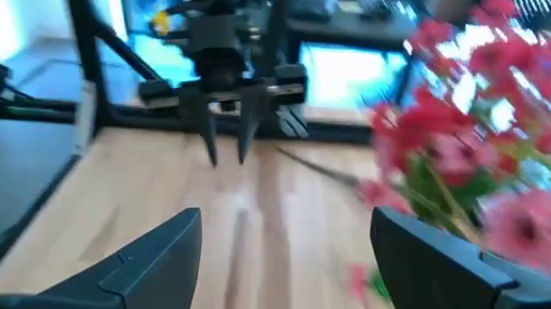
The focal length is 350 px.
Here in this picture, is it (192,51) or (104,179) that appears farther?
(104,179)

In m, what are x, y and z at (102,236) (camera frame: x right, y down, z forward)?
(-0.262, 0.125, 0.518)

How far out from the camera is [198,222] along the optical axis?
9.9 centimetres

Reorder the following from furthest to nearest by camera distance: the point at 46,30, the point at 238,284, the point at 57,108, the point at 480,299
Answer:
the point at 46,30 > the point at 57,108 > the point at 238,284 > the point at 480,299

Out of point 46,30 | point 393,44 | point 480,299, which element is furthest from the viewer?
point 46,30

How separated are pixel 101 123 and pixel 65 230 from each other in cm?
29.9

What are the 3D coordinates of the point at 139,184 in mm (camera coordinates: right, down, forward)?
(-244, 55, 621)

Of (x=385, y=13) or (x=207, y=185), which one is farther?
(x=385, y=13)

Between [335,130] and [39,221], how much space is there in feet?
1.956

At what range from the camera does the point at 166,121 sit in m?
0.775

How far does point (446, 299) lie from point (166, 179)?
24.29 inches

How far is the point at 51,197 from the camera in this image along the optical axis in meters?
0.573

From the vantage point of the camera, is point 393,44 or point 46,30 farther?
point 46,30

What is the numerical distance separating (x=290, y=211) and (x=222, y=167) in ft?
0.557

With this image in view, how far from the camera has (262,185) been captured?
654 mm

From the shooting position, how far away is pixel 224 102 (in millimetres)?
385

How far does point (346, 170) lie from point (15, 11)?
369.0 cm

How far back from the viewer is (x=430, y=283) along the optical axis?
0.077 meters

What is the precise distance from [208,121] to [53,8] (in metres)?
3.698

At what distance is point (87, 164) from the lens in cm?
65.5

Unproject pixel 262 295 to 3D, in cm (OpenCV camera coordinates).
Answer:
(-1.8, 18.9, 46.6)

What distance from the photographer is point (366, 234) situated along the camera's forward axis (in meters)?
0.578

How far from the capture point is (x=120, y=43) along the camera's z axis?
0.665 m
